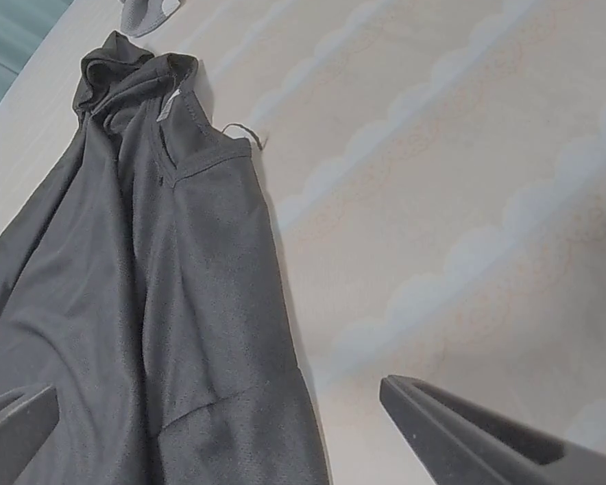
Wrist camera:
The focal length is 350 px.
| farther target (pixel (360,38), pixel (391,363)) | pixel (360,38) |
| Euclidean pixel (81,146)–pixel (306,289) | 31.7 cm |
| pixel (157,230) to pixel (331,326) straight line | 14.2 cm |
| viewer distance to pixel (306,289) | 17.0 cm |
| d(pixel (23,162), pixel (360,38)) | 58.2 cm |
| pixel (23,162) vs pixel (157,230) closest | pixel (157,230) |
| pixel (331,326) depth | 15.8 cm |
